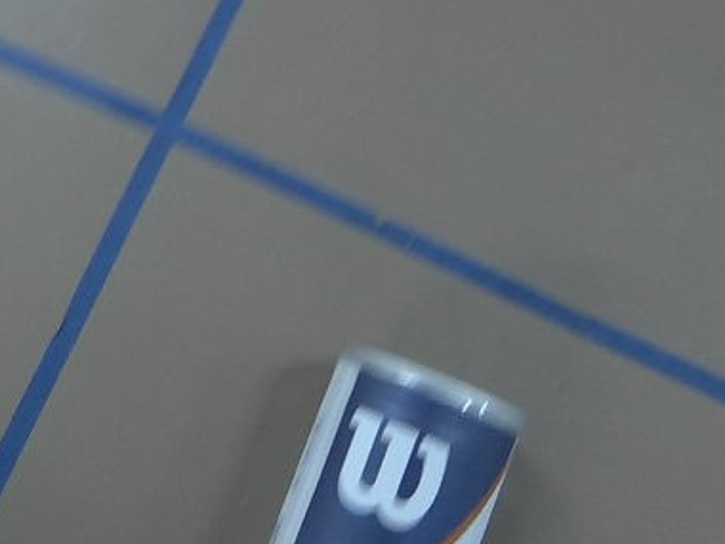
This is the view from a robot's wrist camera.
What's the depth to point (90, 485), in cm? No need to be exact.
Its depth is about 35 cm.
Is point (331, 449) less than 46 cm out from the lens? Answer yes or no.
Yes
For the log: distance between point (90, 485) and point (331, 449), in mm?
I'd say 105 mm.
